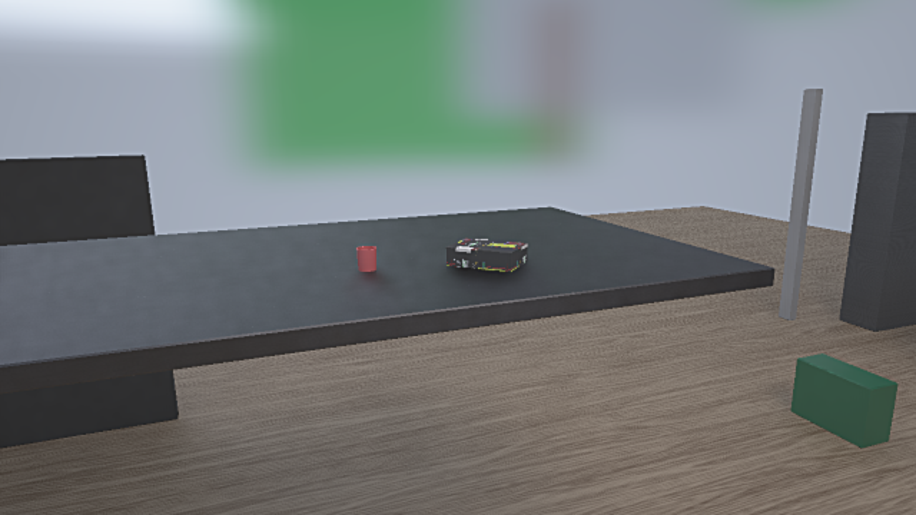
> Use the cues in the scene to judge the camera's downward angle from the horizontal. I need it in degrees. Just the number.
13
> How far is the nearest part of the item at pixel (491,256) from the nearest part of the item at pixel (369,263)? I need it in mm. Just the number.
108
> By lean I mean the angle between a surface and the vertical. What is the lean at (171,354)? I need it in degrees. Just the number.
0
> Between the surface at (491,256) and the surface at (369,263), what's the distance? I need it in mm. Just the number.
185
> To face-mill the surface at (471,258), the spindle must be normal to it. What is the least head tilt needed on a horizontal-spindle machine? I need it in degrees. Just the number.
0
